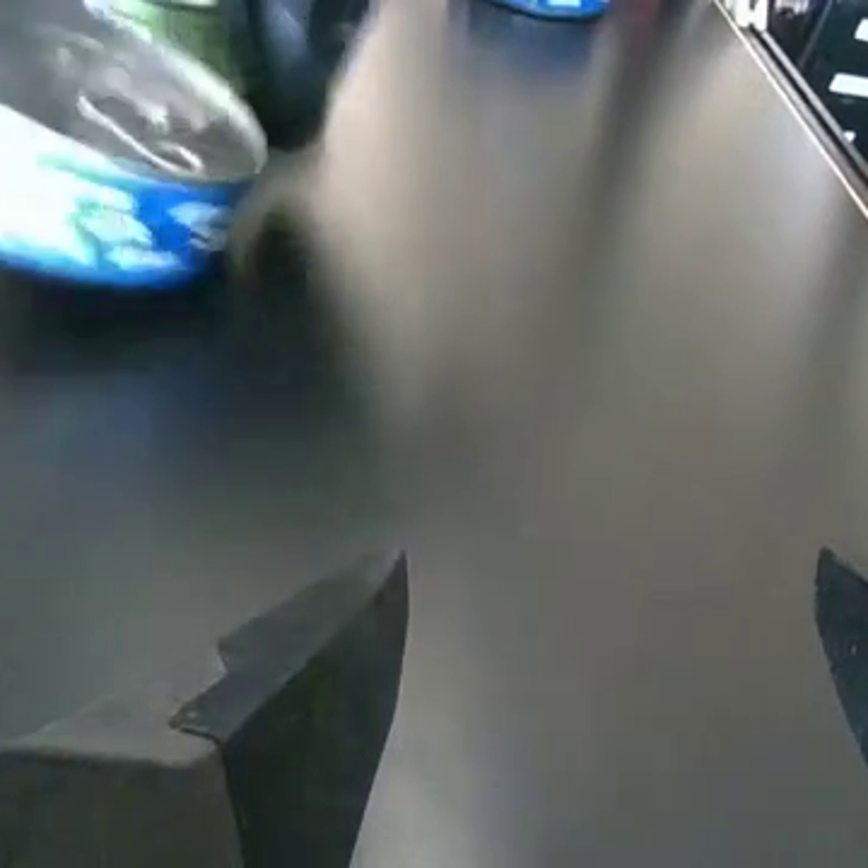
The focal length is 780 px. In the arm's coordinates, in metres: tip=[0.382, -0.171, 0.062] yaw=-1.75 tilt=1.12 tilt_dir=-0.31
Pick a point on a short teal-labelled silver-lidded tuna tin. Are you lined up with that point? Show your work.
Short teal-labelled silver-lidded tuna tin: pixel (37, 124)
Where the gripper would land, going straight down: (515, 748)
Offset right in the picture ≈ -0.114 m
Offset up in the picture ≈ 0.093 m
Picture right, in the arm's axes = (cos(yaw), sin(yaw)) = (cos(-1.75), sin(-1.75)) = (-0.178, -0.984)
Picture up, in the arm's axes = (-sin(yaw), cos(yaw)) = (0.984, -0.178)
Move = offset right × picture right + offset up × picture up = -0.114 × (-0.178, -0.984) + 0.093 × (0.984, -0.178) = (0.112, 0.096) m
Goal = tip + move = (0.382, -0.171) + (0.112, 0.096) = (0.494, -0.075) m
Distance to move = √(0.112² + 0.096²) = 0.148 m
Lined up (within 0.02 m)? 0.148 ≥ 0.02, so no
